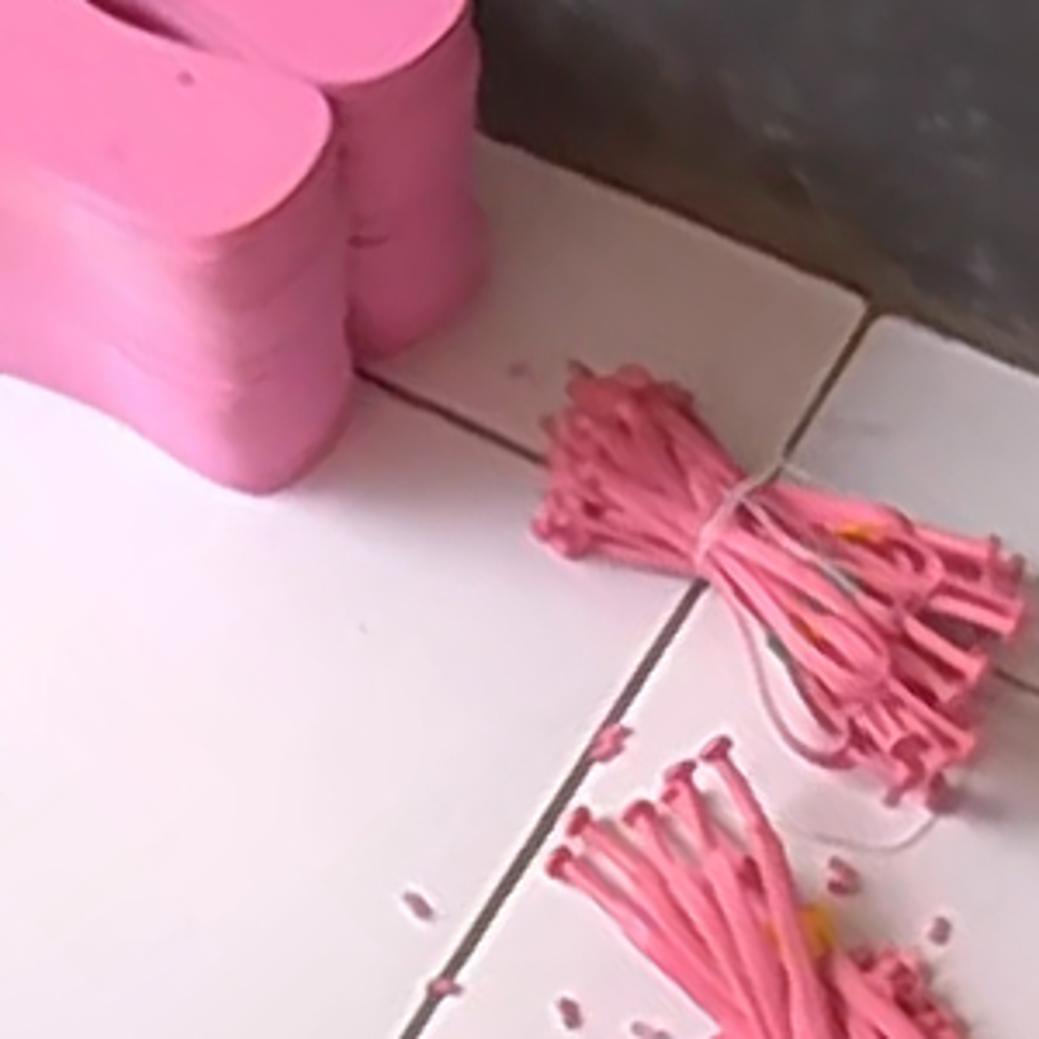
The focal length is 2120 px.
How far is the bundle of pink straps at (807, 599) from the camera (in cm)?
84.0
